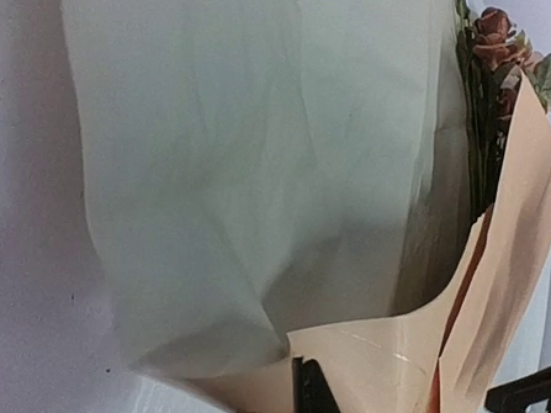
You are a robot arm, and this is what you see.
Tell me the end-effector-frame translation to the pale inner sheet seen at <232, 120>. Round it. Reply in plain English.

In the gripper frame, the offset from the fingertips to the pale inner sheet seen at <232, 120> is 2 centimeters to the left, 3 centimeters up and 8 centimeters forward.

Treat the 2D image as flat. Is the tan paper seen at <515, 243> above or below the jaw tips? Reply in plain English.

The tan paper seen at <515, 243> appears above the jaw tips in the 2D image.

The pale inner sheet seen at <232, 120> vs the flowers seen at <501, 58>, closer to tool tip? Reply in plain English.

The pale inner sheet is the nearer one.

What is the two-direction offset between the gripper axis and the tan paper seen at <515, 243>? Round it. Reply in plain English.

In the tool frame, pointing the fingers straight at the tan paper seen at <515, 243> calls for a shift of 17 centimeters to the right and 10 centimeters down.

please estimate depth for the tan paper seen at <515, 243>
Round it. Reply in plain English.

It's roughly 30 centimeters from the lens.

